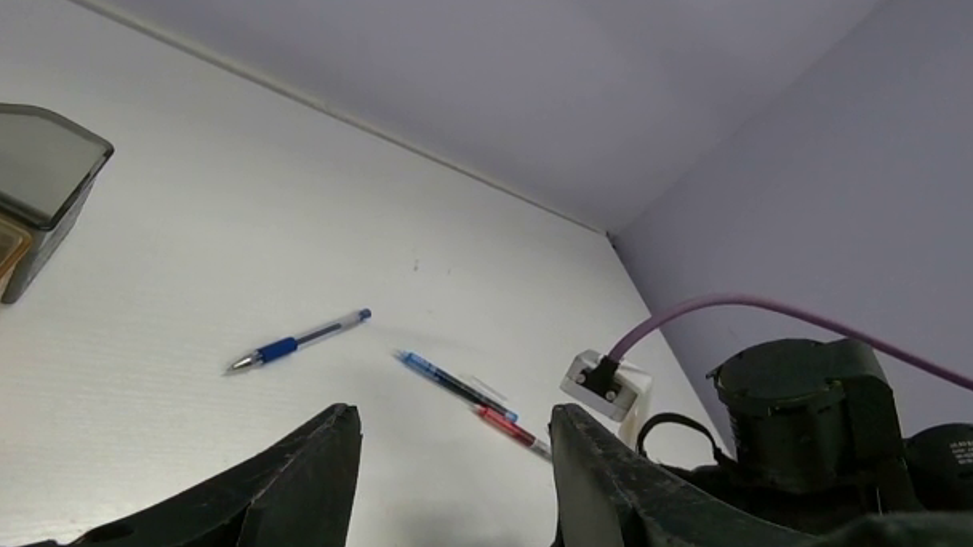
Could you estimate how far the blue pen located at (284,346) is from the fingertips of the gripper, in m? Reply in plain English.
=> It's 0.283 m.
The gripper needs to line up with the red pen located at (490,416); what side-to-side move does that take, in m? Reply in plain English.
=> 0.016 m to the right, roughly.
how far forward along the gripper's pointing direction is the red pen located at (490,416) relative to the finger tips
Measure in m. Reply in plain English.
=> Around 0.196 m forward.
